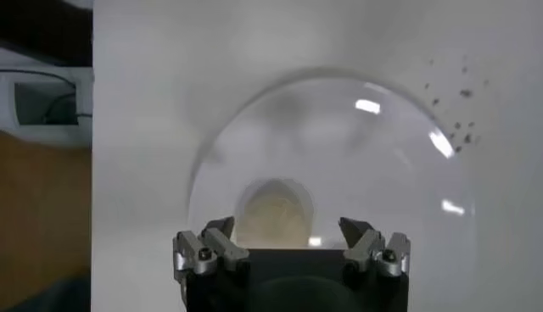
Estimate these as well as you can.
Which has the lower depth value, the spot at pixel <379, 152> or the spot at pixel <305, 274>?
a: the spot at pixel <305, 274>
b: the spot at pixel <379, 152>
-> a: the spot at pixel <305, 274>
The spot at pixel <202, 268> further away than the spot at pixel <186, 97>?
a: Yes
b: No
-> b: No
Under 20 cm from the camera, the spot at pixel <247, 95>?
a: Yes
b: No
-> b: No
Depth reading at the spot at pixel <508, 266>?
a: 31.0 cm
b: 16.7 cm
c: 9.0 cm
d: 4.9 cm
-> a: 31.0 cm
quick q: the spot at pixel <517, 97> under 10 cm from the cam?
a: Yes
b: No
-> b: No
